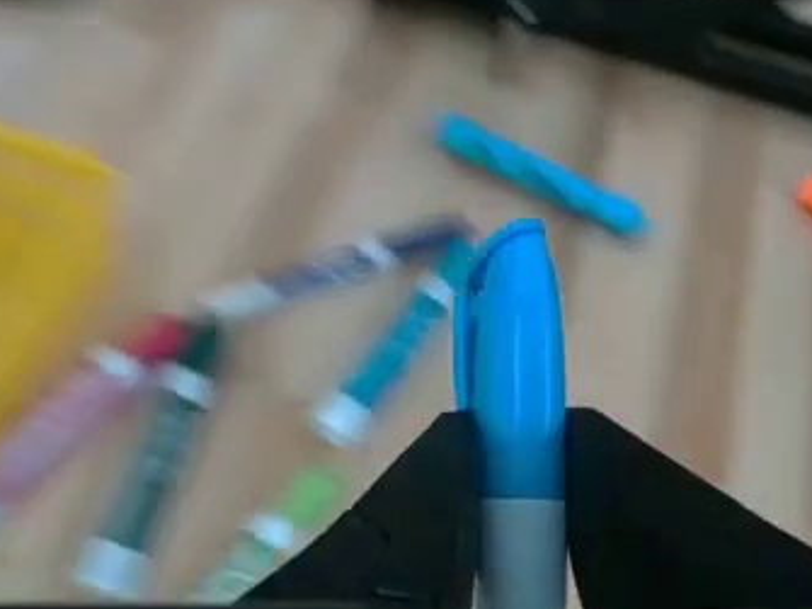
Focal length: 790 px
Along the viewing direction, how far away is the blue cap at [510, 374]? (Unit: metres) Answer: 0.101 metres.
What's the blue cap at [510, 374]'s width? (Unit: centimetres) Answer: 1.4 centimetres.
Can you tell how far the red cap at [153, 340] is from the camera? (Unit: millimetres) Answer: 339 millimetres.
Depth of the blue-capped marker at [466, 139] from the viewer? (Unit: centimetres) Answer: 43.0 centimetres.
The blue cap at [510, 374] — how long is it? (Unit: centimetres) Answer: 3.6 centimetres.
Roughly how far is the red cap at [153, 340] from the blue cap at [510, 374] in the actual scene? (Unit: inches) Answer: 10.8 inches.
